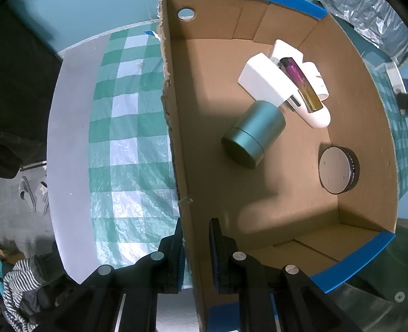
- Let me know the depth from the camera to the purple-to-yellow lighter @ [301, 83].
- About 6.7 in from the camera.
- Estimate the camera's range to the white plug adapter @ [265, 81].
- It's about 6.2 in away.
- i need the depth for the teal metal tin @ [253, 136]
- Around 5.9 in.
